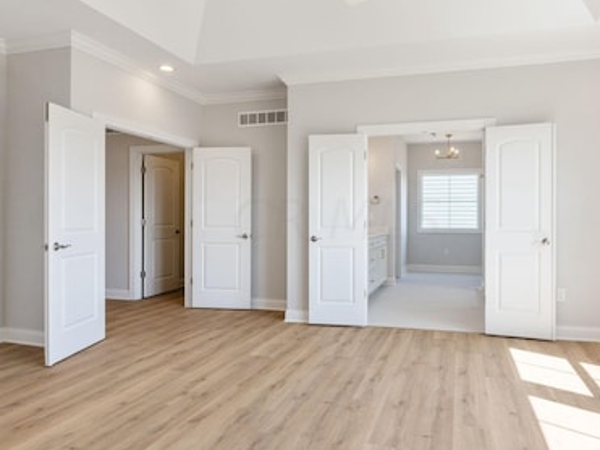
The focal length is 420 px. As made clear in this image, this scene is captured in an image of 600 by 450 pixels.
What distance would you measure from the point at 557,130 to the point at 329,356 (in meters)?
3.14

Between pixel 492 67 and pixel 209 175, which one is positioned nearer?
pixel 492 67

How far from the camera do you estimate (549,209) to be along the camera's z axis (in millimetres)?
3958

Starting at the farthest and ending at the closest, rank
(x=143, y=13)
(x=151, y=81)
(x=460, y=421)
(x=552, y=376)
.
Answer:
(x=151, y=81)
(x=143, y=13)
(x=552, y=376)
(x=460, y=421)

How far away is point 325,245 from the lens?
4808 millimetres

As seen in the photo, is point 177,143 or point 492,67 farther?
point 177,143

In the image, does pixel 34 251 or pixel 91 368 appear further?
pixel 34 251

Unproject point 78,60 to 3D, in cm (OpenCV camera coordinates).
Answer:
(-204, -154, 413)

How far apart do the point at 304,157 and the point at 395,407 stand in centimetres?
310

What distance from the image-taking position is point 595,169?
3.90 metres

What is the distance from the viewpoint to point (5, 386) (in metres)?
3.25

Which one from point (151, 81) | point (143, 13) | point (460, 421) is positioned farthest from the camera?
point (151, 81)

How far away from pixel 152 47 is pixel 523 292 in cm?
439

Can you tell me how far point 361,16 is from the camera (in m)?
3.83

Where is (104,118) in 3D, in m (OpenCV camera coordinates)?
(-1.91, -1.06, 4.36)

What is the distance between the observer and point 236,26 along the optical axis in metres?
4.27

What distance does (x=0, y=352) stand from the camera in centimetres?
408

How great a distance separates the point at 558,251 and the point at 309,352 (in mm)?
2667

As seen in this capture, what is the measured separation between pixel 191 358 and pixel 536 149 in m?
3.77

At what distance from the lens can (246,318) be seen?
5.20 meters

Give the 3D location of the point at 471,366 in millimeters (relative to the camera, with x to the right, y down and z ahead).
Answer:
(1410, 1150, 3352)

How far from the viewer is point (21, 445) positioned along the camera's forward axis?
240 centimetres

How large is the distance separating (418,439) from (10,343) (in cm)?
397
